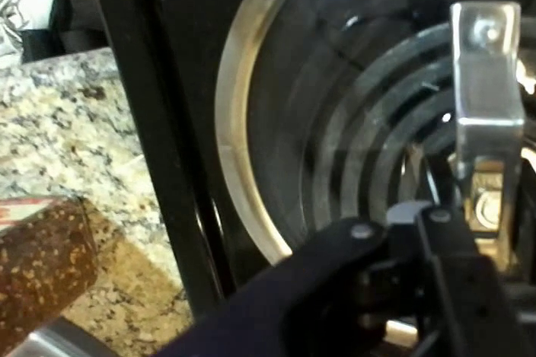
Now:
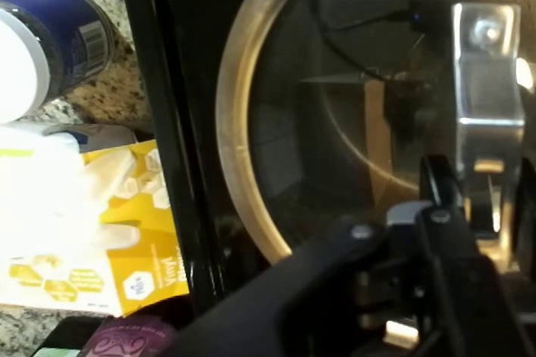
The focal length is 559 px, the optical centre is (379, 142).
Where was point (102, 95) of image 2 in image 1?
out of view
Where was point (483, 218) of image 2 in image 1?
moved
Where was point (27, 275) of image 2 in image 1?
out of view
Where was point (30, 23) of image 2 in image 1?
out of view
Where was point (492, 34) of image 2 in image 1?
moved
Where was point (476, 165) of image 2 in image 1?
moved
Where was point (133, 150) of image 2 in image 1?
out of view
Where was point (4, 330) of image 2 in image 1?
out of view
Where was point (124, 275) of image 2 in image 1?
out of view
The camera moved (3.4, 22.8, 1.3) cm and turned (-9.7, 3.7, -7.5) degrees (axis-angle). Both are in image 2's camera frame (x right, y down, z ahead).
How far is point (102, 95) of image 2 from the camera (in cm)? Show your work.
In image 1: out of view, so can't triangulate
Estimated depth ≈ 38.9 cm
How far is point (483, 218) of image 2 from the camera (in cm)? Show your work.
In image 1: it moved, so can't triangulate
Estimated depth ≈ 15.4 cm
